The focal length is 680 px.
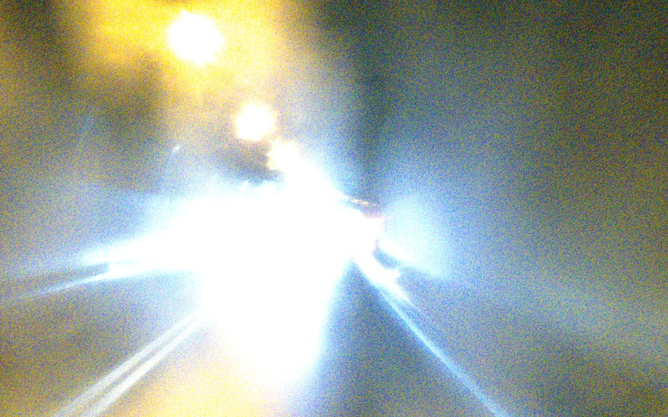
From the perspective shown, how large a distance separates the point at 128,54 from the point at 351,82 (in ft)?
19.1

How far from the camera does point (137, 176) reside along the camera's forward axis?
25813 millimetres

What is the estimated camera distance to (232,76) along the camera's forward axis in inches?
680

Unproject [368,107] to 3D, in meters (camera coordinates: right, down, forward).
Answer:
(1.07, -3.01, 21.44)

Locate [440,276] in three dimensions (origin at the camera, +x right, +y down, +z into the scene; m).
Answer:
(2.74, 1.66, 17.58)

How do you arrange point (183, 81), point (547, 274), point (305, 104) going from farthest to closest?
point (305, 104) → point (183, 81) → point (547, 274)

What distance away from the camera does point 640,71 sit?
702 cm

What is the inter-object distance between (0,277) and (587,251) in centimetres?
1227

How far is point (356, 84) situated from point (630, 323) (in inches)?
476

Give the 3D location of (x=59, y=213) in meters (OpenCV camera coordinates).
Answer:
(-7.55, 0.13, 18.67)

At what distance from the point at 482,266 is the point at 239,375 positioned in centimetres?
743

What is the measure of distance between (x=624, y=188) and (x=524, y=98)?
3.50m

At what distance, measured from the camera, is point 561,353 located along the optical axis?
889cm

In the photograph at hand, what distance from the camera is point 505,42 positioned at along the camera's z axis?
35.9 ft

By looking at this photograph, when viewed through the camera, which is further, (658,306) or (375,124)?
(375,124)

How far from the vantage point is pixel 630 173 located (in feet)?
24.6

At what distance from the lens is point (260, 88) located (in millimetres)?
18631

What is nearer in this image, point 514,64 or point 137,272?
point 514,64

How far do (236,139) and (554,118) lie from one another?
23.0m

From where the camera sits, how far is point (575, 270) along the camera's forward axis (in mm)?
8672

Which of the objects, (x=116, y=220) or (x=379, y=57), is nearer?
(x=379, y=57)

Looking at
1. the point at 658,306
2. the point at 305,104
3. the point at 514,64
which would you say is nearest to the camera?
the point at 658,306

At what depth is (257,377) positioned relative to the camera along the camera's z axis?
677cm
